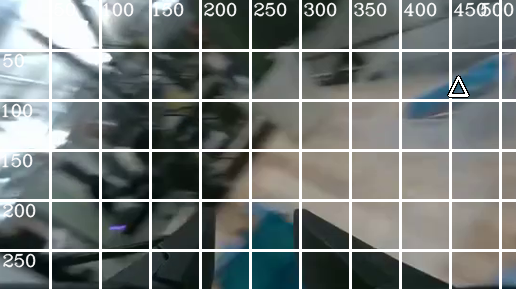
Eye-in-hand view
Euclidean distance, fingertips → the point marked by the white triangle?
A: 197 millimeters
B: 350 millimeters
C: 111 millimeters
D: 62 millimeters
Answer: B: 350 millimeters
